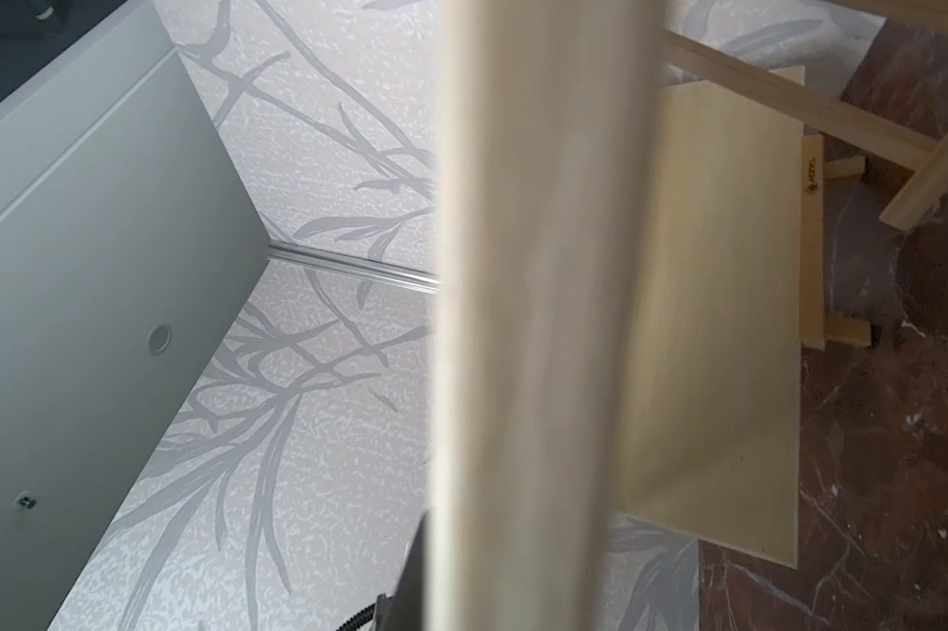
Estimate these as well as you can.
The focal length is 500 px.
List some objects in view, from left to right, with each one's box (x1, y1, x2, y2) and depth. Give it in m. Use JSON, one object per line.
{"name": "wooden board", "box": [618, 81, 802, 566], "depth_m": 0.450}
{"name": "small wooden easel", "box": [799, 135, 872, 350], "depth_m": 0.422}

